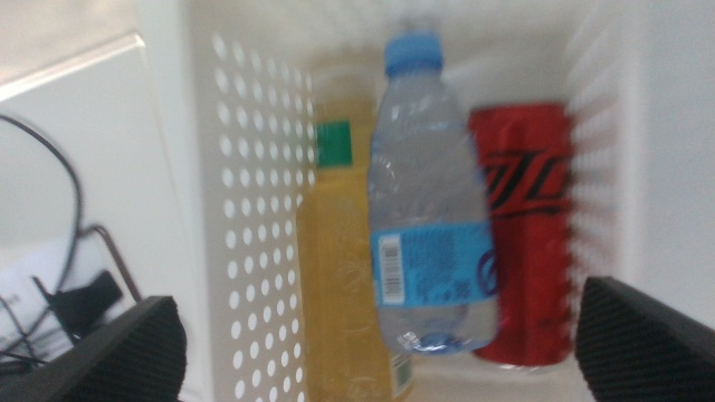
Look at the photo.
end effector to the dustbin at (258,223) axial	14.9cm
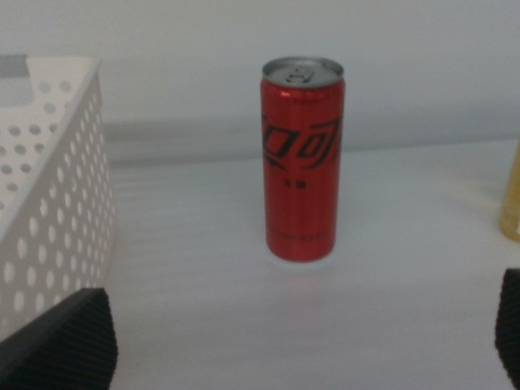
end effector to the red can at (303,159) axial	20.9cm
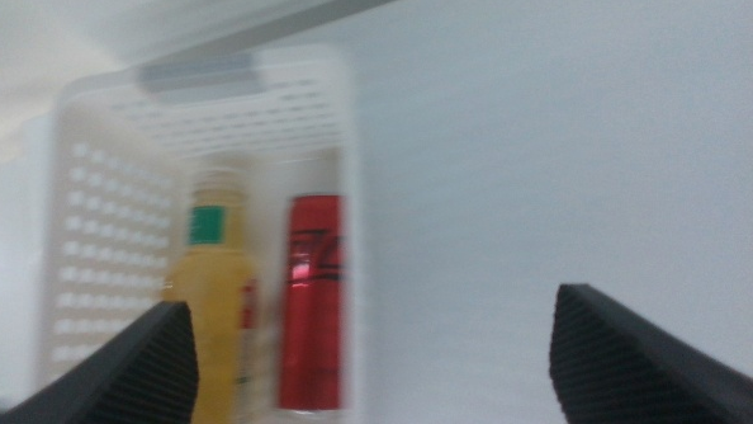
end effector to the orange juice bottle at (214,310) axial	21.5cm
